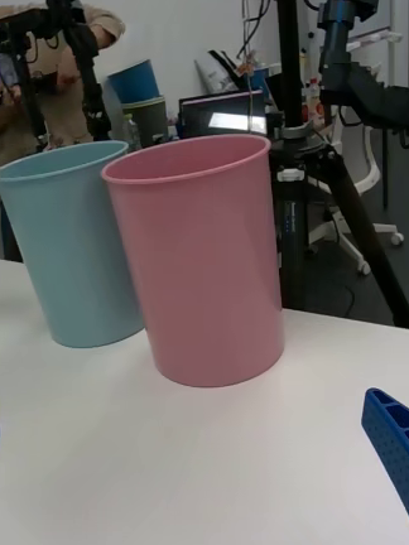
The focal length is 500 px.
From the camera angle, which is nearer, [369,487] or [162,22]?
[369,487]

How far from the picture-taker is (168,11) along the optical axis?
2313 mm

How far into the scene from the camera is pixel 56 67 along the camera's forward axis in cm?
152.0

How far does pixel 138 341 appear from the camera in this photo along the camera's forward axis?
599 millimetres

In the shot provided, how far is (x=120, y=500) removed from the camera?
0.39 m

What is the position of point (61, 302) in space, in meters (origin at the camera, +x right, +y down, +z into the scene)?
(-0.169, 0.035, 0.578)

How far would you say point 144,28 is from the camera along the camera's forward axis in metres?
2.21

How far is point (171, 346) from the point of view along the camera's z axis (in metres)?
0.49

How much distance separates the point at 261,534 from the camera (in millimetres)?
343

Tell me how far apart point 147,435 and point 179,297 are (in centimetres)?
12.9

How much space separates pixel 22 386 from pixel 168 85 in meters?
2.10

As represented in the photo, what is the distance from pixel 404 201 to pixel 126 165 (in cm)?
281.8

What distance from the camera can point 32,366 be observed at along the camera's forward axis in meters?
0.58

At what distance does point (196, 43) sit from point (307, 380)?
2.38 metres

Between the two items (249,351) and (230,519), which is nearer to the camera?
(230,519)

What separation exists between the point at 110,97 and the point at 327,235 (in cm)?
125.7

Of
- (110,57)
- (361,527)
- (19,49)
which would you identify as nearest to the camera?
(361,527)

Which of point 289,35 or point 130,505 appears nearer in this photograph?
point 130,505

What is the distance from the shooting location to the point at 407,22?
4735mm

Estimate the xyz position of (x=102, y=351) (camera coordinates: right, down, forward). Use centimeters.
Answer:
(-12.2, 9.4, 59.0)

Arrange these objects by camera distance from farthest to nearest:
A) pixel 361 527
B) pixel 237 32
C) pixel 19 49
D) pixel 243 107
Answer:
pixel 237 32
pixel 243 107
pixel 19 49
pixel 361 527

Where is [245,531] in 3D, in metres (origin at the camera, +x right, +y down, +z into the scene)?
(0.028, 0.181, 0.347)

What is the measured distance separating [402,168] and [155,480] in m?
3.64
